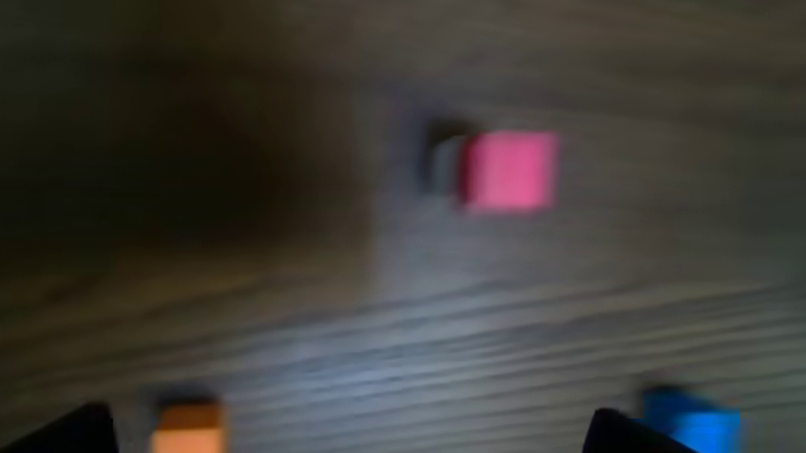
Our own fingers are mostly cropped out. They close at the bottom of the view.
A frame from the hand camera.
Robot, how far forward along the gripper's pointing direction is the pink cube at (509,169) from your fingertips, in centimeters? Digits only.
11.0

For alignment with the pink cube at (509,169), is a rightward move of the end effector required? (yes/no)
Yes.

